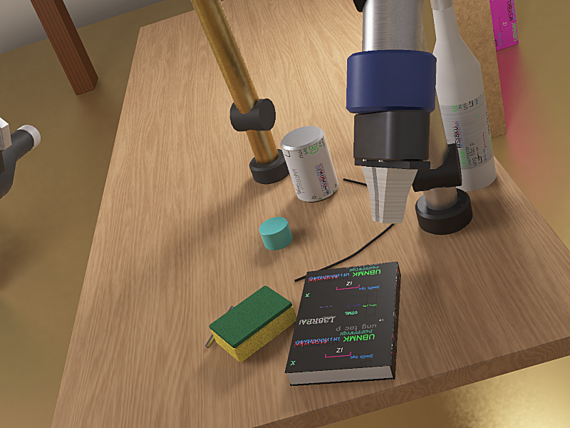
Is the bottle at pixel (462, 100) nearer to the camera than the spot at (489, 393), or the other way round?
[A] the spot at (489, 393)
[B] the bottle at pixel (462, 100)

B

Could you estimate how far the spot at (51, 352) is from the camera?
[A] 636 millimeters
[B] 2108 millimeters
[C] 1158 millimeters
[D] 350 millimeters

B

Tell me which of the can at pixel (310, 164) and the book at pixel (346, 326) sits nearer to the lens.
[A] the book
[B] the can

A

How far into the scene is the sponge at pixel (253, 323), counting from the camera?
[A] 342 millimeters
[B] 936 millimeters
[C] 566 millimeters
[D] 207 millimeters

B

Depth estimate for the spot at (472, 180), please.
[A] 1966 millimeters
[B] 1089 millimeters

B

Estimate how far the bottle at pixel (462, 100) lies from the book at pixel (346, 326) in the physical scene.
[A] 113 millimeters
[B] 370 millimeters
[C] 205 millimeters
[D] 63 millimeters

B

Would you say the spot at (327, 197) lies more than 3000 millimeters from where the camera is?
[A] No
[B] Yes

A

